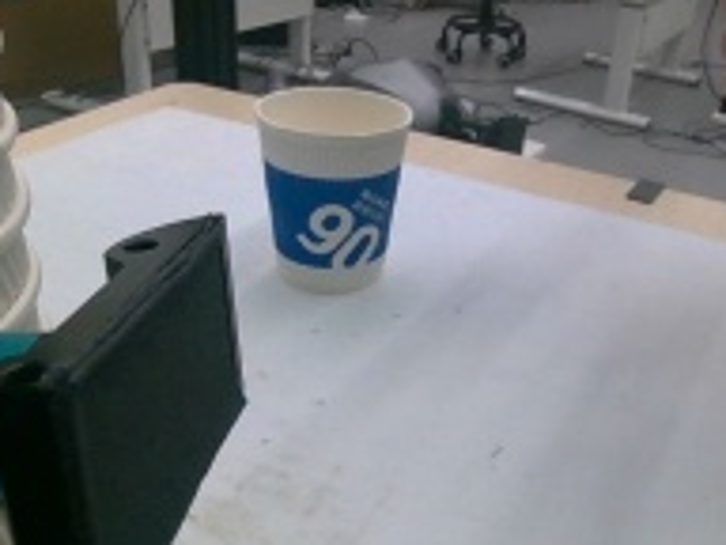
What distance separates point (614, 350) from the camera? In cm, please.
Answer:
40.3
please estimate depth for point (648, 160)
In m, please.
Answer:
2.452
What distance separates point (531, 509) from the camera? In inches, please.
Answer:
12.1
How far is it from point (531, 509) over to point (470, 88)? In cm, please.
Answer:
274.6
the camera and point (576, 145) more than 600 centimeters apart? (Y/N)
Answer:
N
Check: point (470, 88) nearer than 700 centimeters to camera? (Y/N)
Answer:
Y
